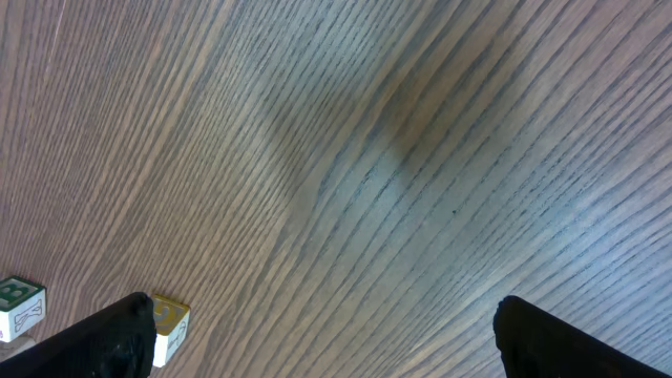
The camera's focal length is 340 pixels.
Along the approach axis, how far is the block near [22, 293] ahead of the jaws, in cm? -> 12.7 cm ahead.
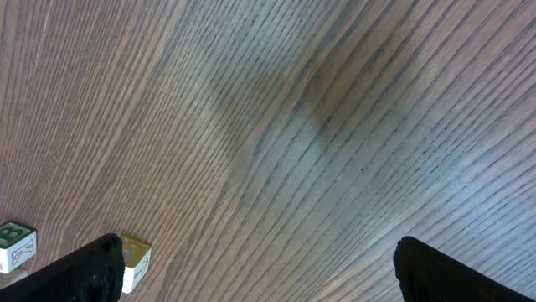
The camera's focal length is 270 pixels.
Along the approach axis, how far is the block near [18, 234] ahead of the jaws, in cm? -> 12.7 cm ahead.
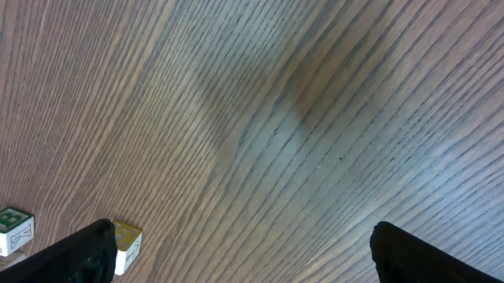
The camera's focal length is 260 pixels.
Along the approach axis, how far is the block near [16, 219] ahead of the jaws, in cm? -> 12.7 cm ahead.
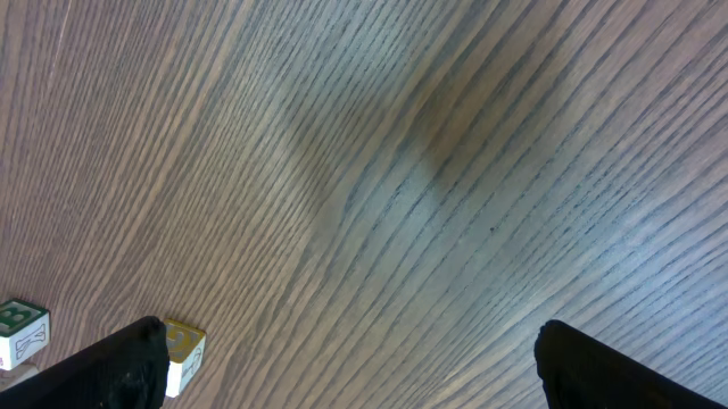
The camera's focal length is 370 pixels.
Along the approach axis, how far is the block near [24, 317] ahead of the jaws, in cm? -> 12.7 cm ahead.
